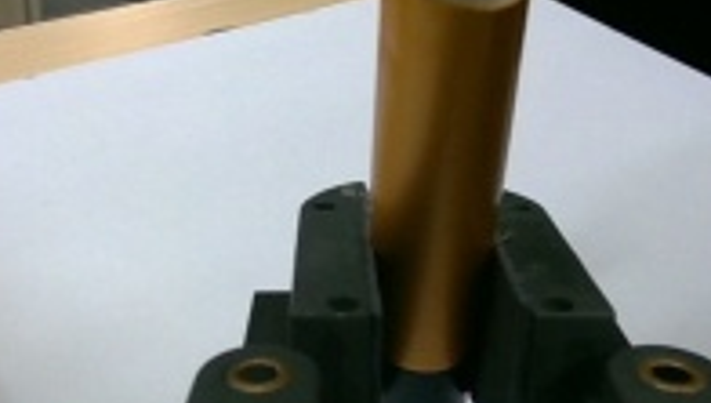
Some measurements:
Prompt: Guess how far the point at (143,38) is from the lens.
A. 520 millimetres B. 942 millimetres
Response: A

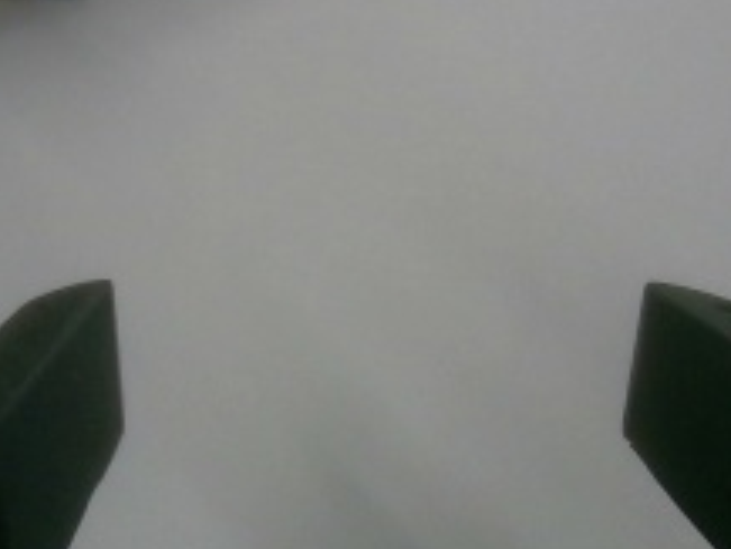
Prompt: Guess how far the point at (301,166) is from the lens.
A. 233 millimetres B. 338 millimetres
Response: A

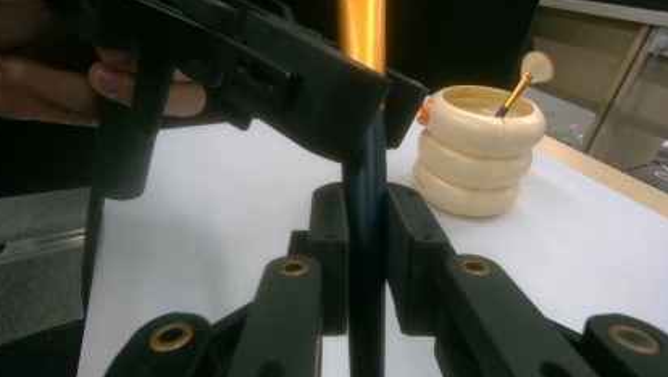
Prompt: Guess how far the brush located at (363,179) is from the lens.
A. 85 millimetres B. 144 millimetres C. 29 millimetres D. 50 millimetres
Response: A

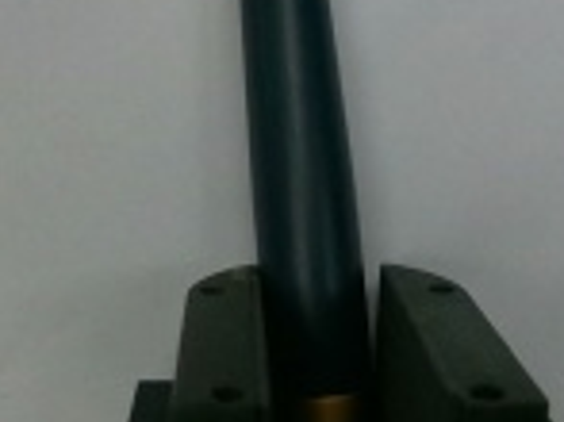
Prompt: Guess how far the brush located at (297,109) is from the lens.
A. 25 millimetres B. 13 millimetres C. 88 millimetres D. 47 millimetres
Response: C

